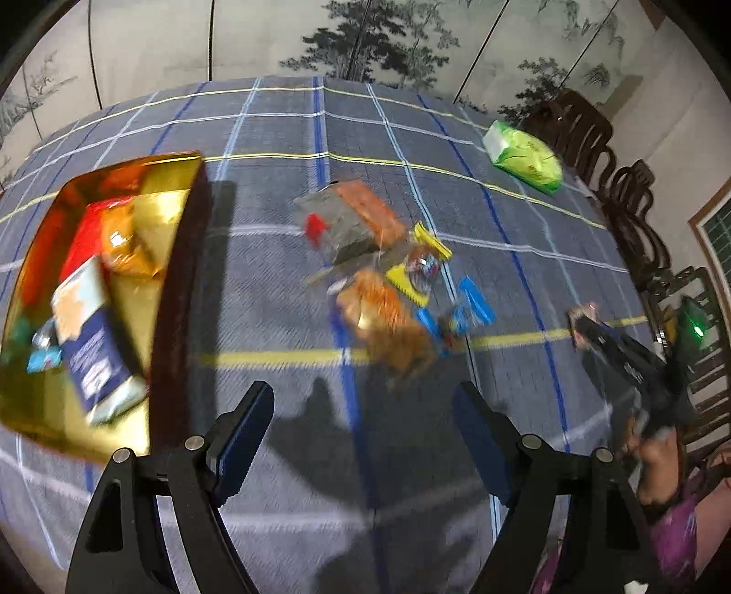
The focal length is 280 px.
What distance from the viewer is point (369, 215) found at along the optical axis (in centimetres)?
22.0

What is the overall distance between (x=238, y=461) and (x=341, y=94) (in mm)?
499

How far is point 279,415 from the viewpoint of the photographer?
163 mm

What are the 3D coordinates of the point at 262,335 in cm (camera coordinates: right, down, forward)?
(-6.9, 1.7, 18.1)

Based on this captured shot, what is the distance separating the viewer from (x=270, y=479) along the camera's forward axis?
0.143 meters

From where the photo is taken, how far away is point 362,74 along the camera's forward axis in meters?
0.741

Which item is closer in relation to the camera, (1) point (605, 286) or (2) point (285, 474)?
(2) point (285, 474)

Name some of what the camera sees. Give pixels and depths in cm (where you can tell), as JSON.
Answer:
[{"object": "blue packet", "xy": [91, 347]}, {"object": "green pack", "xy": [523, 158], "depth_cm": 34.1}, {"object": "red tin", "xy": [180, 293], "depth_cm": 15.3}]

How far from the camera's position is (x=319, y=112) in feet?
1.039

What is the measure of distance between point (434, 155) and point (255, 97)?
288 mm

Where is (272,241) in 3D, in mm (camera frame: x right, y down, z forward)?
(-74, -56, 214)

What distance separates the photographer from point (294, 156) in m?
0.265

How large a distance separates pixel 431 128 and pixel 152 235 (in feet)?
1.361

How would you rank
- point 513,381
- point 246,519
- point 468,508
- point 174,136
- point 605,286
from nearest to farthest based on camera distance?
point 246,519, point 468,508, point 513,381, point 174,136, point 605,286

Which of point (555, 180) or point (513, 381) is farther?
point (555, 180)

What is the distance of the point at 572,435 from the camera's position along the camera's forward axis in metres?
0.206

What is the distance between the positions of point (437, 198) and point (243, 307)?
230 mm

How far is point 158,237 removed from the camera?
0.188m
